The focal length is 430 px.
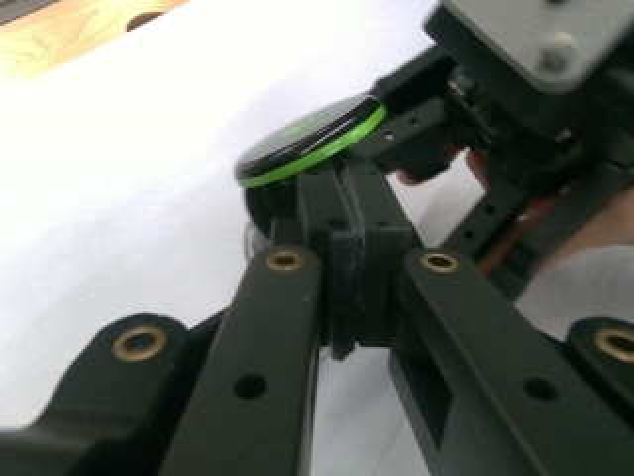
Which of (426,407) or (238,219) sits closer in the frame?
(426,407)

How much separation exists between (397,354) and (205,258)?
14.9 cm

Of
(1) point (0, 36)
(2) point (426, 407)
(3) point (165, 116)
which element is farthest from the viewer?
(1) point (0, 36)

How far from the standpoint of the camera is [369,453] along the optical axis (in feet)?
0.586

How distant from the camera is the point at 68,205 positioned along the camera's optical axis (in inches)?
8.80

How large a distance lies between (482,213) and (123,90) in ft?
0.791

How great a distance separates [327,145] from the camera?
0.409 feet

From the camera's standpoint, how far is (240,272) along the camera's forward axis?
216 millimetres

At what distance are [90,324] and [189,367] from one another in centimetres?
15.6

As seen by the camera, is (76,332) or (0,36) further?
(0,36)

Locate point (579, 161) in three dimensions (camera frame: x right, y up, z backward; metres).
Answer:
(0.076, 0.022, -0.126)

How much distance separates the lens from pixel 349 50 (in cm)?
33.1

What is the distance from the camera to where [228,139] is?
0.264m

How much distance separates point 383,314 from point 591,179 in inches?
3.20

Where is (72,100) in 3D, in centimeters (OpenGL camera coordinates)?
(-15.3, 8.6, -26.4)

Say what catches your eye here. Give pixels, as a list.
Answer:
- green-rimmed flip lid (310,139)

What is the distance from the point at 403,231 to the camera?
8.2 centimetres

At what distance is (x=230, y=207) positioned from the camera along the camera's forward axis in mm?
237
